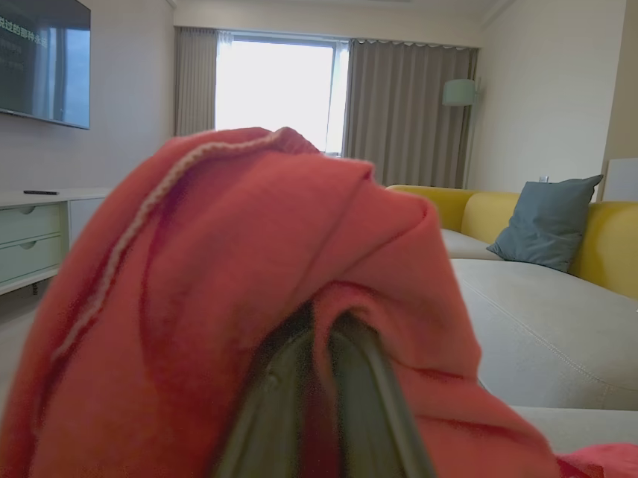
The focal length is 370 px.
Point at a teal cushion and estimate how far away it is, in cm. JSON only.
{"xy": [539, 238], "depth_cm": 156.6}
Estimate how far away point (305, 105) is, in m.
3.727
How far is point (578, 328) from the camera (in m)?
0.853
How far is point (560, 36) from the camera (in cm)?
229.4
